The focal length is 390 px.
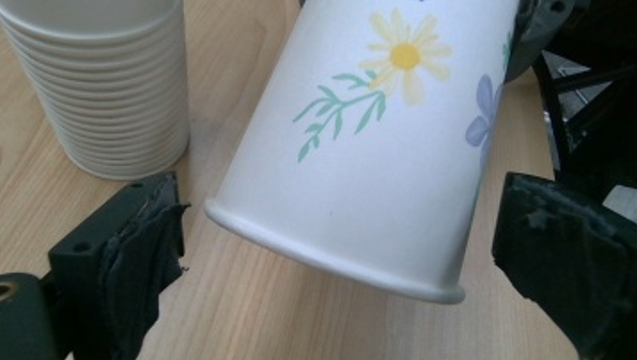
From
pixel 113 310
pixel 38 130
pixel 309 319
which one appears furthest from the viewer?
pixel 38 130

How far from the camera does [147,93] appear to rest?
0.556 feet

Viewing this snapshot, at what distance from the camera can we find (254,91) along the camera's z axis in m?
0.273

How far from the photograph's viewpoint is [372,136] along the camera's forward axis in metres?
0.065

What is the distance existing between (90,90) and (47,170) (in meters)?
0.079

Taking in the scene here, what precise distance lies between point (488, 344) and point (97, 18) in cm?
23.6

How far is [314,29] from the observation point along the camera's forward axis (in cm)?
7.4

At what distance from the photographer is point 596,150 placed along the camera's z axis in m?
0.394

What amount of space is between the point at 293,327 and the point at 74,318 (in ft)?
0.450

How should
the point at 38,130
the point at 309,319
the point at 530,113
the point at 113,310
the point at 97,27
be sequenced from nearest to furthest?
the point at 113,310 → the point at 97,27 → the point at 309,319 → the point at 38,130 → the point at 530,113

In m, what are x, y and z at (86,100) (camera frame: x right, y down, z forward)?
(-0.100, -0.034, 0.160)

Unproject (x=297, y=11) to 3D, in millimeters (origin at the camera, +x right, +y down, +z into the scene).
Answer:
(-19, -146, 336)

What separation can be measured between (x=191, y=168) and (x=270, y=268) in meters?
0.076

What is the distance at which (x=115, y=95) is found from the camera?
16.1cm

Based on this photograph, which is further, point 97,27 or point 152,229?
point 97,27

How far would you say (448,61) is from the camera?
0.069 m

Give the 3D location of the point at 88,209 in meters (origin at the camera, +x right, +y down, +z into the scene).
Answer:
(-0.122, 0.016, 0.197)

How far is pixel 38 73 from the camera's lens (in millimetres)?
153

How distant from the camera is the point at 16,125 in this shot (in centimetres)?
21.4

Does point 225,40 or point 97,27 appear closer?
point 97,27

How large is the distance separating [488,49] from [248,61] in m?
0.235

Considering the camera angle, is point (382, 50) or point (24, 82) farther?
point (24, 82)

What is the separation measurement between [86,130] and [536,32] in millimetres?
182
